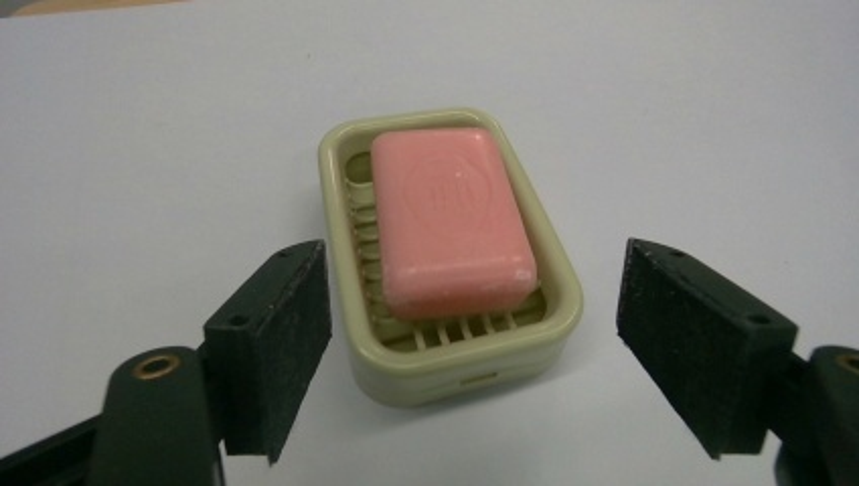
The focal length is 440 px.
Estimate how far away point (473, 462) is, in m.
0.15
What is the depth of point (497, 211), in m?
0.16
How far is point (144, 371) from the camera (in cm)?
6.6
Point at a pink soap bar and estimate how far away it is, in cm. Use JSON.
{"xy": [454, 248], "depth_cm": 15.0}
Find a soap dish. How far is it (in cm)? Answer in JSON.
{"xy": [424, 359], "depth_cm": 14.1}
